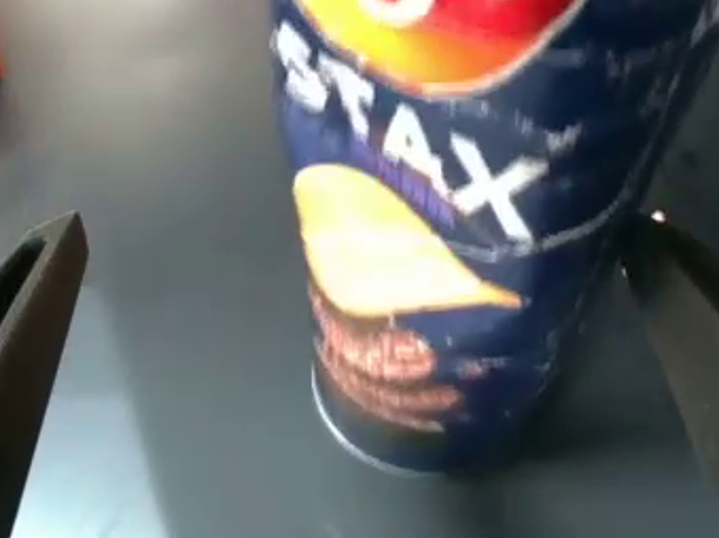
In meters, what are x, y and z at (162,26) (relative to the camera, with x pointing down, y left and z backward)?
(-0.118, 0.095, -0.328)

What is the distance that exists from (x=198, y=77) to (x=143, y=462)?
0.177 m

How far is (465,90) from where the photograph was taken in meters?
0.094

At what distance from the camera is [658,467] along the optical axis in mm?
214

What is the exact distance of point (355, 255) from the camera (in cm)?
13.2

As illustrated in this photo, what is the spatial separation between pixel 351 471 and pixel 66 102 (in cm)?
20.5

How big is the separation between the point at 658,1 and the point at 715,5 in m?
0.011

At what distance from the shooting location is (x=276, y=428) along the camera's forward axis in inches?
8.58

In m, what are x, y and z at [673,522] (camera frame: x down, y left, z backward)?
(0.073, -0.090, -0.206)

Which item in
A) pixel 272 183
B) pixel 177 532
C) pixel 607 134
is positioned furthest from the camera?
pixel 272 183

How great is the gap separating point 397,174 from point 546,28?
0.112ft

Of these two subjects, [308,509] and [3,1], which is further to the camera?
[3,1]

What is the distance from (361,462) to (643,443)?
0.282 feet

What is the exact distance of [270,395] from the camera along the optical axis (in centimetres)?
22.4

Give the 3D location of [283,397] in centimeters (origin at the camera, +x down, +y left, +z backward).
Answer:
(4.1, 2.5, -22.4)

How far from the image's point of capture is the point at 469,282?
4.94 inches

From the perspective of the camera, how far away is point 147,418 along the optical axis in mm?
219

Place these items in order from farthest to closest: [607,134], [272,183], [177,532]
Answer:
[272,183]
[177,532]
[607,134]

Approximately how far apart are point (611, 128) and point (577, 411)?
0.473 feet

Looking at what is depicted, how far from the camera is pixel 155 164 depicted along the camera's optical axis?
280 mm

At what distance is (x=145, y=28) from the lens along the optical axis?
1.072ft

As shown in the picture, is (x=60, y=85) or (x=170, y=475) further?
(x=60, y=85)

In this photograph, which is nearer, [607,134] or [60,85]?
[607,134]
